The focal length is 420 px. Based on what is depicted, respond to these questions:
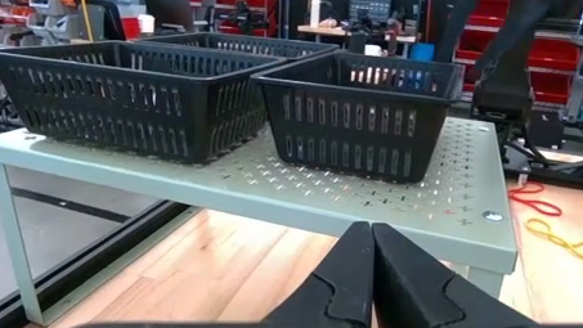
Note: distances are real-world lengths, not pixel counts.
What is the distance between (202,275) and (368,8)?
343.5cm

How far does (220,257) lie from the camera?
1.425 ft

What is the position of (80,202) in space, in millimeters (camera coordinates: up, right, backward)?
(-215, -1152, -2409)

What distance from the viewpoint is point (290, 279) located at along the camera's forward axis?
1.319ft

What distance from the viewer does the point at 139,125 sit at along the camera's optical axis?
25.2cm

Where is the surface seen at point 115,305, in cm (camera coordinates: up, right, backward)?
(-12.1, -14.9, -36.8)

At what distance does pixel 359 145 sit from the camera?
9.49 inches

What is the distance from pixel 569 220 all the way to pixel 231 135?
481 millimetres

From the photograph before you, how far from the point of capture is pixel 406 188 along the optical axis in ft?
0.763

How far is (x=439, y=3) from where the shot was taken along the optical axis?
149.82 inches

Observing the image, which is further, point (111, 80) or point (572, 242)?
point (572, 242)

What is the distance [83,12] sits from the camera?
2.367 metres

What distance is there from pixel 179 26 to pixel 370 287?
9.818 feet

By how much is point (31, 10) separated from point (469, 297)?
3.242 metres

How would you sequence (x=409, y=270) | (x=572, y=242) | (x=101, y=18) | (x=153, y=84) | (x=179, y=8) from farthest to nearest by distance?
(x=179, y=8) > (x=101, y=18) > (x=572, y=242) > (x=153, y=84) > (x=409, y=270)

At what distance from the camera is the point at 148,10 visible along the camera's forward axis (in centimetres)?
277.0

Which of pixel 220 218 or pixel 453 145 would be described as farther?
pixel 220 218

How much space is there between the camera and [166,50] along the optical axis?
13.84 inches

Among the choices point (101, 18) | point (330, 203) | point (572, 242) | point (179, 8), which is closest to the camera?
point (330, 203)

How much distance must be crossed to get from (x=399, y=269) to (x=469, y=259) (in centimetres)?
12.5

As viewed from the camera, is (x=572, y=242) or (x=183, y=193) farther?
(x=572, y=242)

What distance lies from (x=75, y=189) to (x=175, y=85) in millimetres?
2628

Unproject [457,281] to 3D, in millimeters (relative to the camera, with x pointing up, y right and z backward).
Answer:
(-20, 29, -69)
